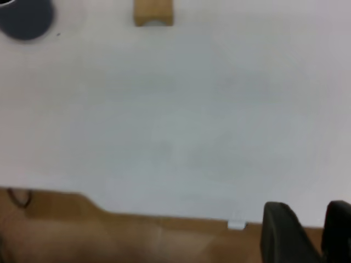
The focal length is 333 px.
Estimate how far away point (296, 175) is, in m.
0.46
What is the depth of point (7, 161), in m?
0.49
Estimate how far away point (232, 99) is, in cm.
49.8
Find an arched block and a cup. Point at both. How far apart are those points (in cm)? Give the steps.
Arched block: at (153, 12), depth ≈ 51.0 cm
Cup: at (27, 19), depth ≈ 53.3 cm
Difference in the image plane ≈ 20.2 cm
Depth difference = 53.3 − 51.0 = 2.3 cm
Total distance = √(difference in the image plane² + depth difference²) = √(20.2² + 2.3²) = 20.3 cm
